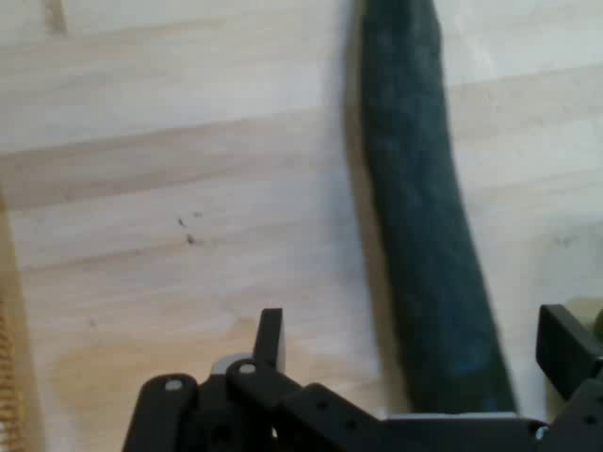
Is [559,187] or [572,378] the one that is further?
[559,187]

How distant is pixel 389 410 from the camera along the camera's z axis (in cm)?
23.6

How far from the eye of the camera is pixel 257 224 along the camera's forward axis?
9.77 inches

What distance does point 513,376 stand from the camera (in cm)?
24.8

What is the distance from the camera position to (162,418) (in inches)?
4.34

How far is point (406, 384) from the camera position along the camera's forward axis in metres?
0.242

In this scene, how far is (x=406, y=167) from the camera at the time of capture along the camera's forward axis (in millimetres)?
251

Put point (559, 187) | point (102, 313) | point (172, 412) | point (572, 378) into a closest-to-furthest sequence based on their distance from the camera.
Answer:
point (172, 412) → point (572, 378) → point (102, 313) → point (559, 187)

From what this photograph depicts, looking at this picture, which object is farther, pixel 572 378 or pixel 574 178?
pixel 574 178

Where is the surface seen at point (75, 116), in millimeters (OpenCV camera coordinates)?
(-99, -48, 250)

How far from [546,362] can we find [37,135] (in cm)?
21.6

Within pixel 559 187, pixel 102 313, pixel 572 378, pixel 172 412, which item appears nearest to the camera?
pixel 172 412

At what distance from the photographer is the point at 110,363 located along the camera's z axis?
0.232 meters

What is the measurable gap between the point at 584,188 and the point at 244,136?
0.159 metres

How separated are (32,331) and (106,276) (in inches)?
1.41

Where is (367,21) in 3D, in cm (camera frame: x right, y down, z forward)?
(3.1, -9.6, 27.0)

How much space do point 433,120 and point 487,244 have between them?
2.42 inches

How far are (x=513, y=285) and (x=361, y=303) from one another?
0.227ft

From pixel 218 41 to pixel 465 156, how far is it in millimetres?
127

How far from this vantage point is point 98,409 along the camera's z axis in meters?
0.229

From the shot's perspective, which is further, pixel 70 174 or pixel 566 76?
pixel 566 76

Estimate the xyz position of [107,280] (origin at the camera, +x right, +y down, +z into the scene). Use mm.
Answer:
(-81, 23, 238)

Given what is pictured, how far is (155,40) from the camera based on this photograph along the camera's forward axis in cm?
26.1
